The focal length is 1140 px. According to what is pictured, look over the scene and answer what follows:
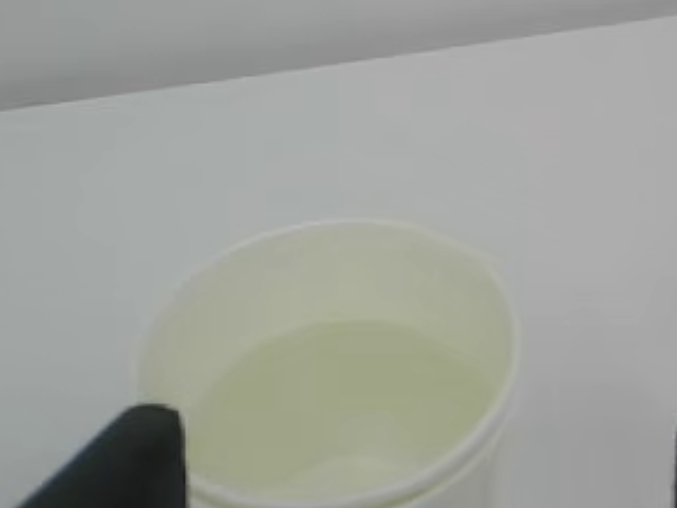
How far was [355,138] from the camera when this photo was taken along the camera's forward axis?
0.418 m

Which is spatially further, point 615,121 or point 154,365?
point 615,121

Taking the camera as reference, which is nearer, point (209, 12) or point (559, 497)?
point (559, 497)

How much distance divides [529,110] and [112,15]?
0.174 meters

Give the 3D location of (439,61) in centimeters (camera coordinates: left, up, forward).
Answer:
(-4.1, 7.8, 45.9)

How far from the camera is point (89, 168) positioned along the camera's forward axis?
42.0cm

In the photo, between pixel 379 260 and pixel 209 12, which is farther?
pixel 209 12

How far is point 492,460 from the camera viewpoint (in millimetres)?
197

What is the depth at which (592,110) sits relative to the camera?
417mm

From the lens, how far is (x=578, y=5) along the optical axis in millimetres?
492

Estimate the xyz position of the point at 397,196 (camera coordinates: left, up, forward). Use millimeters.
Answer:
(-20, 20, 386)

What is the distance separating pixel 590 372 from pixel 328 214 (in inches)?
4.36

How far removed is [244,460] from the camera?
0.232 m

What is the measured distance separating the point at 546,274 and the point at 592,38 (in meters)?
0.155

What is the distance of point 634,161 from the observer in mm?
388

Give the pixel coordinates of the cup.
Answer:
[335,469]

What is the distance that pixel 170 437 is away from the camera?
0.113m
